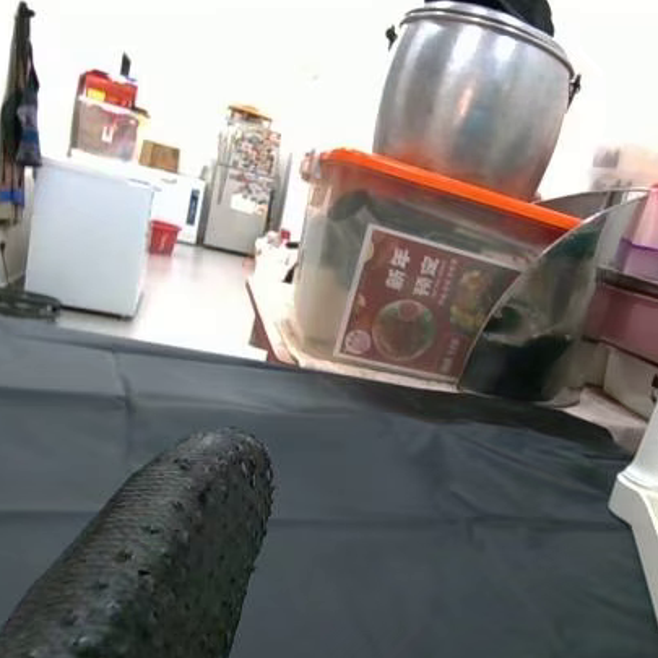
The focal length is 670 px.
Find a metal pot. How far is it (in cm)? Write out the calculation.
Pixel: (473, 88)
Edges: (389, 67), (561, 121)
Apparent size = √((561 − 389)² + (121 − 67)²) = 180 px
True size ≈ 27.4 cm
Depth = focal length × true size ÷ apparent size = 670 × 27.4 ÷ 180 = 102.0 cm
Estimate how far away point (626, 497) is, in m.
0.625
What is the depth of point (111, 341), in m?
0.745
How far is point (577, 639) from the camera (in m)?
0.417
